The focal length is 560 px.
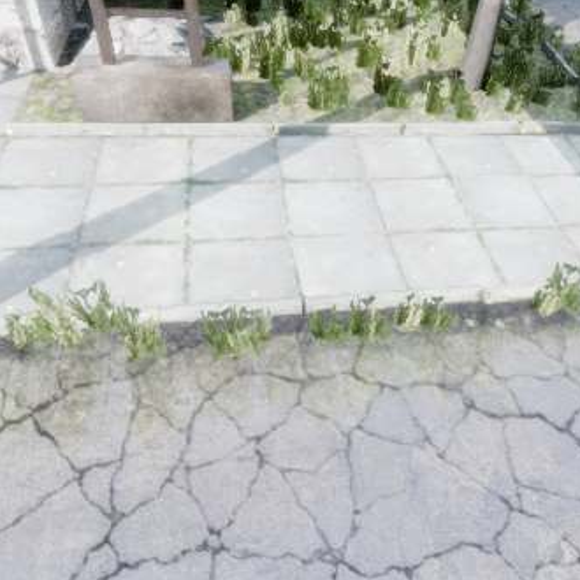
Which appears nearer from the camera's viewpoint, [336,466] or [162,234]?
[336,466]

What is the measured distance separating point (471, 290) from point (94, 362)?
128 inches

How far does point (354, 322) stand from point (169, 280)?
175cm

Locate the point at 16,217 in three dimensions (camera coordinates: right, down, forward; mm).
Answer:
(-2604, -700, 5899)

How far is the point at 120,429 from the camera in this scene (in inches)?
164

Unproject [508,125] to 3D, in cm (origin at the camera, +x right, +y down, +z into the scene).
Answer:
(298, -222, 733)

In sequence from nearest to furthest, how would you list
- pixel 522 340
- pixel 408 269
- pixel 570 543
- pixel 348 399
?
pixel 570 543 → pixel 348 399 → pixel 522 340 → pixel 408 269

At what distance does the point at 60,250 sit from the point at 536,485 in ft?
15.0

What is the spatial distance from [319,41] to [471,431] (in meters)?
7.21

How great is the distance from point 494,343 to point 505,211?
201cm

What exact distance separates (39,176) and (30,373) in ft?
8.87

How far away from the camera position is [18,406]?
432cm

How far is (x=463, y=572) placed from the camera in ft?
11.1

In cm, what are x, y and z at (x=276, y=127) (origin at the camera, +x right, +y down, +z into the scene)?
(-12, -201, 710)

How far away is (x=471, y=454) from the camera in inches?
156

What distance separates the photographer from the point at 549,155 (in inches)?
277

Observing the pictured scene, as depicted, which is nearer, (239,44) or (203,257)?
(203,257)

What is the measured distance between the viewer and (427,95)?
755 centimetres

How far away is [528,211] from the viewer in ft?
20.0

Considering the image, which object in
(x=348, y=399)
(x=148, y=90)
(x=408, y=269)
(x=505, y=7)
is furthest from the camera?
(x=505, y=7)

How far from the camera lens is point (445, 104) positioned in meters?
7.64

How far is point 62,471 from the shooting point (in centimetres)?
395

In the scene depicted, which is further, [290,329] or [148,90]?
[148,90]
